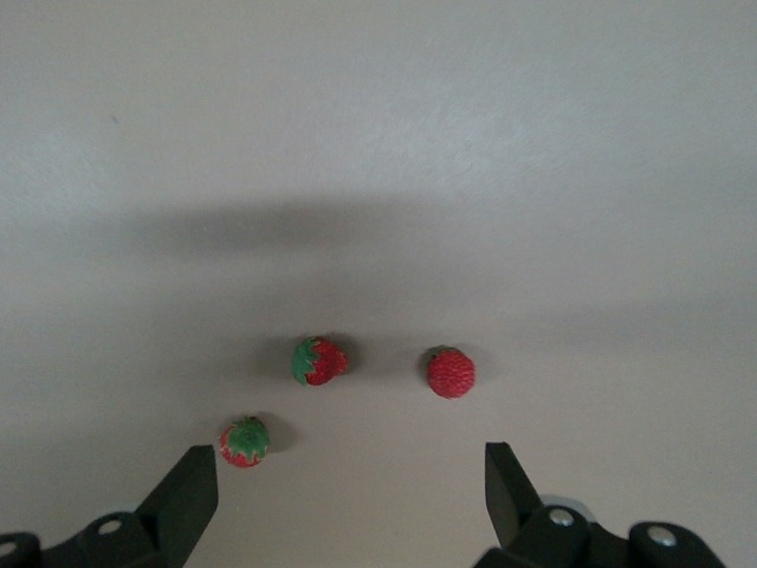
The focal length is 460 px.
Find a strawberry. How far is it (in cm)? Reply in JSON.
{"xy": [451, 372], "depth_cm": 29.0}
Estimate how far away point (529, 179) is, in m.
0.29
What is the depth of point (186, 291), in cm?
30.3
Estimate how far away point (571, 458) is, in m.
0.33
